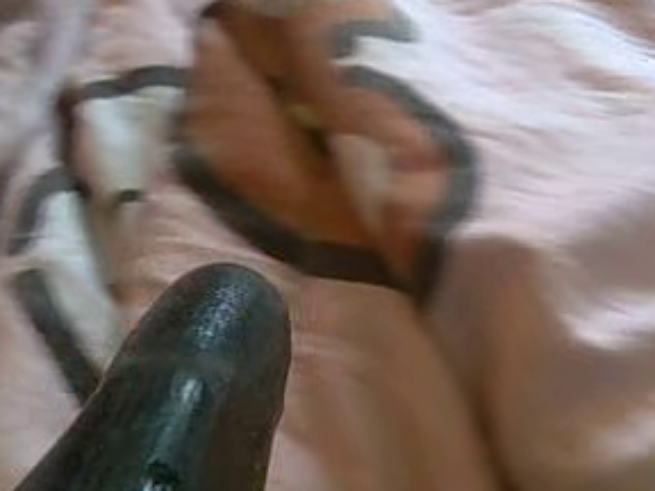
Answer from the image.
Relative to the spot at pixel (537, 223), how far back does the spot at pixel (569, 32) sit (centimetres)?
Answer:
It's 9.6 cm farther away.
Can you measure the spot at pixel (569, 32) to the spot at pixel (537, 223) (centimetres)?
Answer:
~12.1 cm
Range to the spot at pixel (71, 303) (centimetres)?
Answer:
The spot at pixel (71, 303) sits about 24.0 cm away.
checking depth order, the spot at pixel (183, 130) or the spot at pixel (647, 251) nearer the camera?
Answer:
The spot at pixel (647, 251) sits closer.
